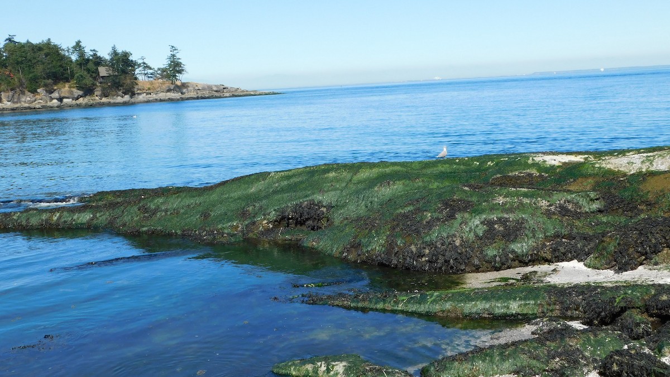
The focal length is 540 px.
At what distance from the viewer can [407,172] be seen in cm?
2328

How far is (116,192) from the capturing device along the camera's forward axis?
99.0 feet

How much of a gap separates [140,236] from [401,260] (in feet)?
40.8

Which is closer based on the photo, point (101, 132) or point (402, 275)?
point (402, 275)

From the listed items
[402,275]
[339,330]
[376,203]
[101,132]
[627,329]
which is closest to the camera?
[627,329]

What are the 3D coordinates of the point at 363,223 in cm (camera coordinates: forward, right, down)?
(1914, 100, 125)

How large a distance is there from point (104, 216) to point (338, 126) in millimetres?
51061

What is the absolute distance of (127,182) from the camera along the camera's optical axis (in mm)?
37375

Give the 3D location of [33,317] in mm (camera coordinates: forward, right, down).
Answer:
(14805, -8265, 3539)

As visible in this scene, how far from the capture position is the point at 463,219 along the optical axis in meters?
17.0

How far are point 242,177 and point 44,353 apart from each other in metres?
14.2

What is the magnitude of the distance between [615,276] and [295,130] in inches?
2406

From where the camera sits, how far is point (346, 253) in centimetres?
1839

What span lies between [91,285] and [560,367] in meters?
14.0

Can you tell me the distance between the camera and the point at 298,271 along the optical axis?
17484 mm

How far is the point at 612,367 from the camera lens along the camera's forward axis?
9539 mm

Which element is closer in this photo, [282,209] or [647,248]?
[647,248]

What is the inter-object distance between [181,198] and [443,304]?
51.2 feet

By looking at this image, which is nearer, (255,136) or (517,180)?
(517,180)

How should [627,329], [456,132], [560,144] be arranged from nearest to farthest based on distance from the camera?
1. [627,329]
2. [560,144]
3. [456,132]

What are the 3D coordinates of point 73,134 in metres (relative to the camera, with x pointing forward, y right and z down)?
(74.81, -36.27, -7.51)

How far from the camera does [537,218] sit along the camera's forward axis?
54.2 ft

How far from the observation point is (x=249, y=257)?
63.9 feet
